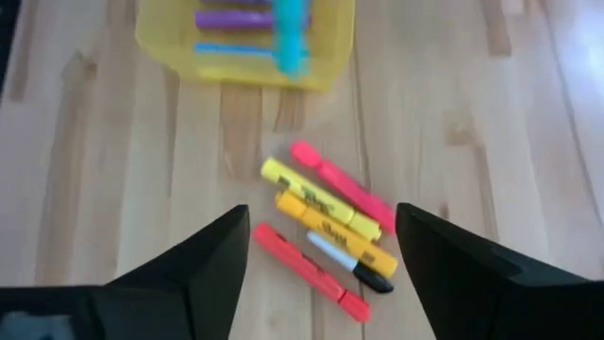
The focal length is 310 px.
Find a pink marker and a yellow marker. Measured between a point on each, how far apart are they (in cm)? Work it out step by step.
Pink marker: pixel (305, 154), depth: about 28.6 cm
Yellow marker: pixel (277, 173), depth: about 28.0 cm
Offset in the image plane: about 3.0 cm
Depth offset = 28.6 - 28.0 = 0.6 cm
Total distance = sqrt(offset in the image plane^2 + depth offset^2) = sqrt(3.0^2 + 0.6^2) = 3.1 cm
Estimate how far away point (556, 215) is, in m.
0.283
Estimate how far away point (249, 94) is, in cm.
31.4
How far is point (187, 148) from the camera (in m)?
0.302
